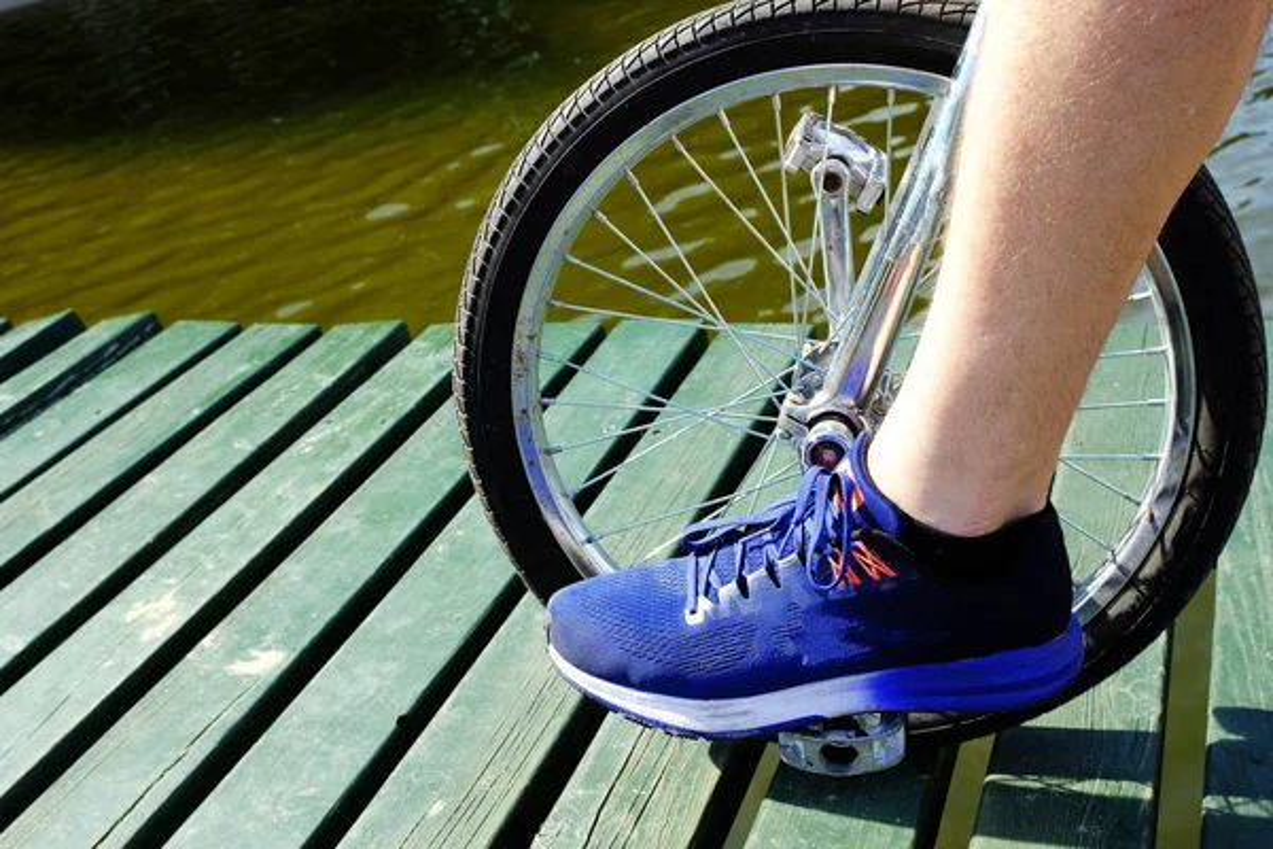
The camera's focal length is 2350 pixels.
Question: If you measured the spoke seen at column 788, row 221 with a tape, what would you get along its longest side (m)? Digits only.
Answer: 0.17

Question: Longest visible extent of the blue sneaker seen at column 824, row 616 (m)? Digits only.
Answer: 0.29

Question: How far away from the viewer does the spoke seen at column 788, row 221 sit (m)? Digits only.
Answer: 1.57

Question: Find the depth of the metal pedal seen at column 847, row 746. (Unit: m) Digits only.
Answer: 1.40

